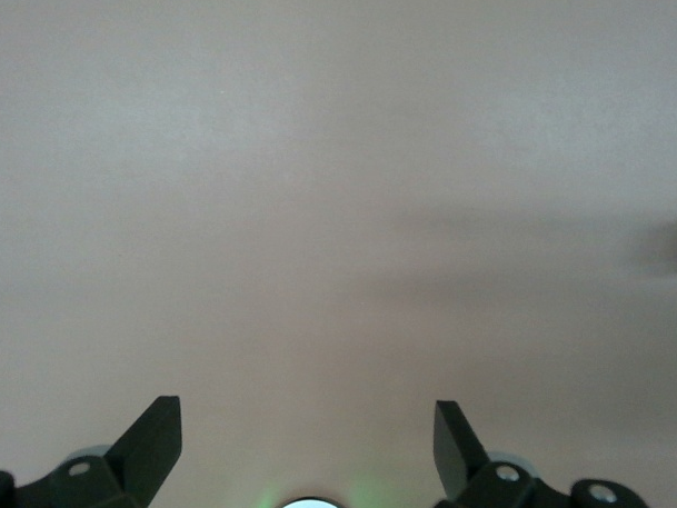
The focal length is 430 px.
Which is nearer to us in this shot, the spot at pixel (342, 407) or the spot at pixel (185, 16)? The spot at pixel (185, 16)
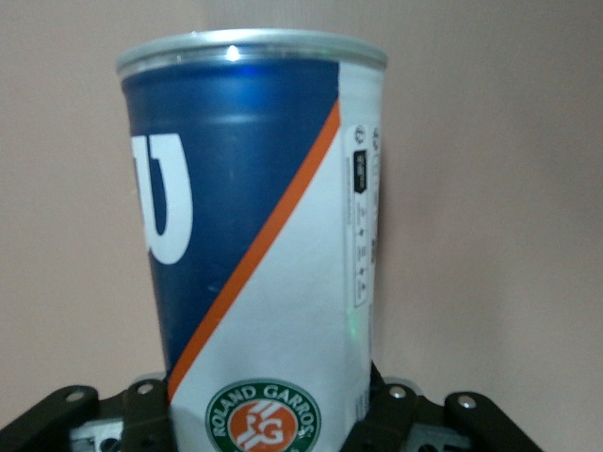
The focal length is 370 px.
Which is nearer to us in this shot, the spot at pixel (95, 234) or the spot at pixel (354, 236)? The spot at pixel (354, 236)
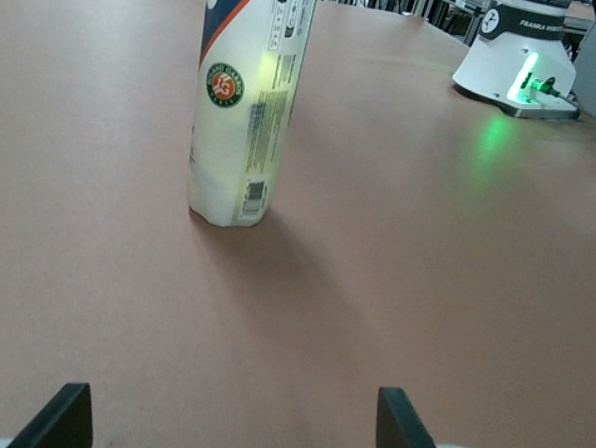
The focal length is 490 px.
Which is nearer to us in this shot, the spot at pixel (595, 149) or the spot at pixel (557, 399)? The spot at pixel (557, 399)
